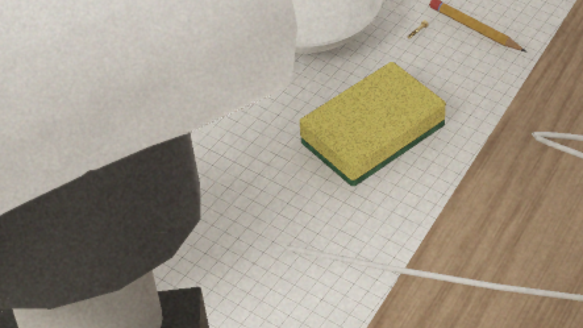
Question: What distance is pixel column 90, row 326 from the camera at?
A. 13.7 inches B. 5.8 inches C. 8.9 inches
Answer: A. 13.7 inches

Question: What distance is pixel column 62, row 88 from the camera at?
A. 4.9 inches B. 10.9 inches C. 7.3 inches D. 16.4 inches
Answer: B. 10.9 inches

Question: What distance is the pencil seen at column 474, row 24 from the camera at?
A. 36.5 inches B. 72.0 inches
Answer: A. 36.5 inches

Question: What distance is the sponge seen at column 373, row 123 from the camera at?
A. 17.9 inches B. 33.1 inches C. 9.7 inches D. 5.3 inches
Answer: B. 33.1 inches

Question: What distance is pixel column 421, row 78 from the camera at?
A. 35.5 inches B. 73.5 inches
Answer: A. 35.5 inches

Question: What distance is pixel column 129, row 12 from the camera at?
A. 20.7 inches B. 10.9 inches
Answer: B. 10.9 inches

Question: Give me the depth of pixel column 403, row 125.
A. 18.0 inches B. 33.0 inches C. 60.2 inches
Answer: B. 33.0 inches

